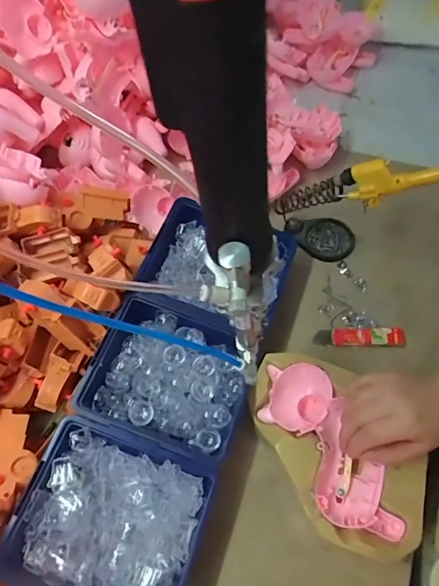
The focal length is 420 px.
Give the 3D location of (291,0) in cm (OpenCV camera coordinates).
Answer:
(12.4, -50.8, 73.7)

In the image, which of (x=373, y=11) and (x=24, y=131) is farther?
(x=373, y=11)

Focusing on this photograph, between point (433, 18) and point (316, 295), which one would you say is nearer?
point (316, 295)

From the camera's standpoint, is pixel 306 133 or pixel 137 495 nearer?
pixel 137 495

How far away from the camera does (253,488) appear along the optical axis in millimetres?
439

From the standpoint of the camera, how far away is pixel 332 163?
0.65 meters

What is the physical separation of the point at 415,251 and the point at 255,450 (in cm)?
32.1

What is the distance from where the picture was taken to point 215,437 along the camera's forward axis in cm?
43.5

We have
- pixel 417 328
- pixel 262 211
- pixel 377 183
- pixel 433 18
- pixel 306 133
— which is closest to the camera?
pixel 262 211

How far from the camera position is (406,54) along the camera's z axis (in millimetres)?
641

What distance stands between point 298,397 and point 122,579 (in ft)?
0.76

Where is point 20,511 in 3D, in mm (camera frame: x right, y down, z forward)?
(-180, 197, 383)

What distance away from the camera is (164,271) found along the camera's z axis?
19.71 inches

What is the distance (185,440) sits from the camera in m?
0.44

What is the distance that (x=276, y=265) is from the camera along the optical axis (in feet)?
1.71

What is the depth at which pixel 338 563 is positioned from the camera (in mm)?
399

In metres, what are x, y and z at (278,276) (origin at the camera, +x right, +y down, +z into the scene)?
(0.072, -0.020, 0.515)

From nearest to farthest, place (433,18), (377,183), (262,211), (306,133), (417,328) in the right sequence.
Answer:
(262,211) → (377,183) → (417,328) → (306,133) → (433,18)

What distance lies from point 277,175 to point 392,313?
233 millimetres

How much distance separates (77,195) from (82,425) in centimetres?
28.1

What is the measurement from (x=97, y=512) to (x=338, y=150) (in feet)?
1.86

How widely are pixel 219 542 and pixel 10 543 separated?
0.19 m

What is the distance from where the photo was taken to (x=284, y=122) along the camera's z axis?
1.932 ft
